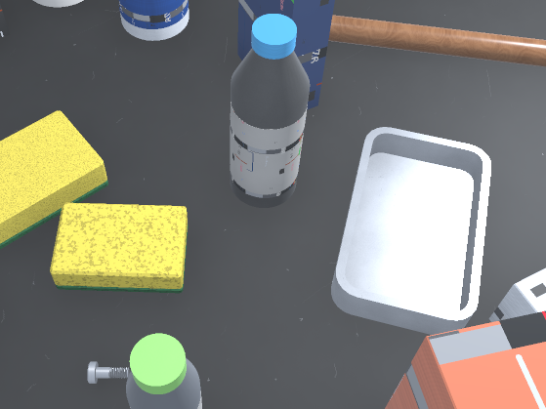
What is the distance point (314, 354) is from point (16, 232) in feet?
0.83

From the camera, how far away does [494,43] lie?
27.68 inches

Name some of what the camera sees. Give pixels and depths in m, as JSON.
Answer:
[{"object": "bolt", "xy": [105, 372], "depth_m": 0.516}, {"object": "tray", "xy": [414, 232], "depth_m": 0.606}, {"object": "bottle", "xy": [268, 115], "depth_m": 0.516}, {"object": "sponge", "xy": [25, 180], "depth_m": 0.576}]

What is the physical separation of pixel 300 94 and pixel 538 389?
25.4cm

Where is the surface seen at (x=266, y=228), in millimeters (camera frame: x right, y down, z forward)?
(-6, 20, 603)

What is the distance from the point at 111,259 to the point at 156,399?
17.1 cm

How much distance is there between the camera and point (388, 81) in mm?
702

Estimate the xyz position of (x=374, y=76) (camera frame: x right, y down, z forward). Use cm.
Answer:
(9.7, -12.2, 70.4)

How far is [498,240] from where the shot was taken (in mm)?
610

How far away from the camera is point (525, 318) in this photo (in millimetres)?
378

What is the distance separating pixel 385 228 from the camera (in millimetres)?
606

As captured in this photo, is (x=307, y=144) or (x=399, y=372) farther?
(x=307, y=144)

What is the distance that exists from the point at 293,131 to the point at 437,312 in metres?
0.17

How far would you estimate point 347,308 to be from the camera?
0.56 meters

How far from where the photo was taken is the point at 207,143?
0.65 m

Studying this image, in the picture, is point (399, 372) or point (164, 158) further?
point (164, 158)

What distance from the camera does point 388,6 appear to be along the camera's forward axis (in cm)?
76.0
